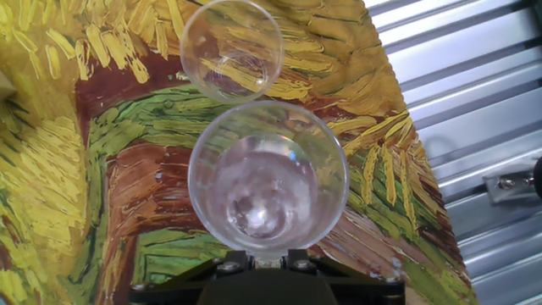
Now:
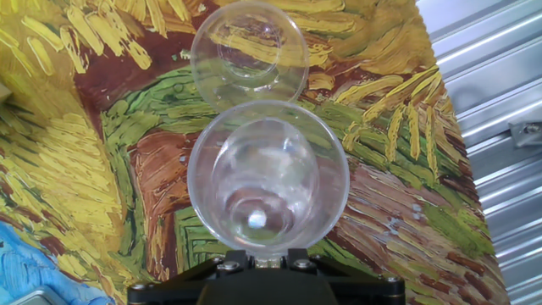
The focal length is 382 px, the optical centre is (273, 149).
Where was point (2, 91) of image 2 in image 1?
[8, 88]
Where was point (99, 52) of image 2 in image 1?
[104, 65]
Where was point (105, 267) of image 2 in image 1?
[49, 295]
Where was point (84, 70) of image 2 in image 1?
[87, 78]
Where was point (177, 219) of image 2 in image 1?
[139, 245]
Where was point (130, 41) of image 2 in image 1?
[134, 59]
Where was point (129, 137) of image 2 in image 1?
[111, 147]
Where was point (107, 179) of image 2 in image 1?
[79, 188]
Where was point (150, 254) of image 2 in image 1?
[102, 285]
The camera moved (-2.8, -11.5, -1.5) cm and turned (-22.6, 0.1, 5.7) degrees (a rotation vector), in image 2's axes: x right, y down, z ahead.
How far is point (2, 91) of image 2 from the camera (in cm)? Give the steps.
Match in image 1: (8, 88)
Lens distortion: small
Corrected for the turn = (8, 88) rotated by (22.6, -0.1, -5.7) degrees = (-45, -53)
Parallax in y = -53 - 91 = -144 px
Pixels from centre = -53 - 149 = -202 px
Depth = (focal length * move down - pixels from centre * move ahead) / parallax = (382 * (-11.5) - (-202) * (-1.5)) / (-144) = (-4393 - 303) / (-144) = -4696 / (-144) = 32.6 cm
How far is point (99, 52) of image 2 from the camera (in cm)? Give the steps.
Match in image 1: (104, 65)
Lens distortion: small
Corrected for the turn = (104, 65) rotated by (22.6, -0.1, -5.7) degrees = (55, -96)
Parallax in y = -96 - 52 = -148 px
Pixels from centre = -96 - 149 = -245 px
Depth = (focal length * move down - pixels from centre * move ahead) / parallax = (382 * (-11.5) - (-245) * (-1.5)) / (-148) = (-4393 - 367.5) / (-148) = -4760.5 / (-148) = 32.2 cm
